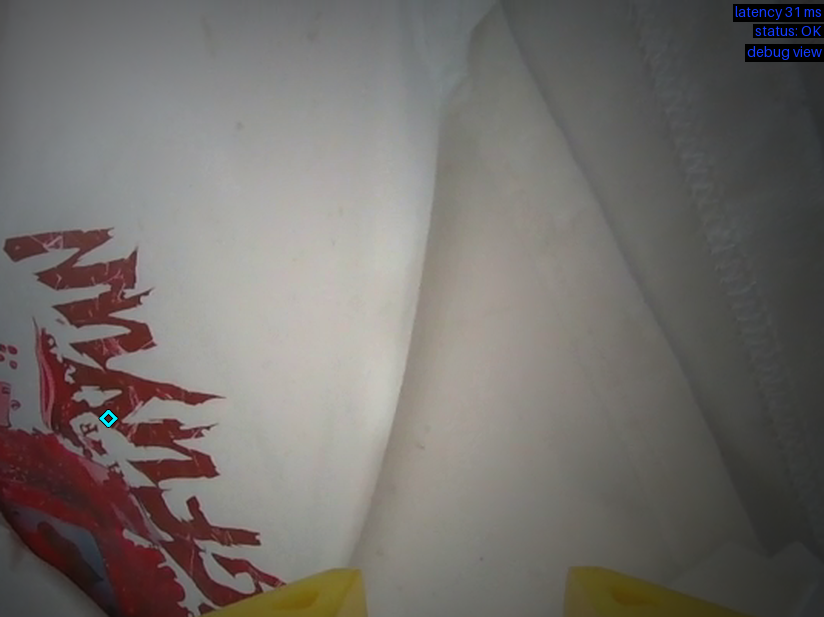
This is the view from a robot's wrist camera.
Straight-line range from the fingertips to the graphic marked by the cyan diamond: 19.3 cm.
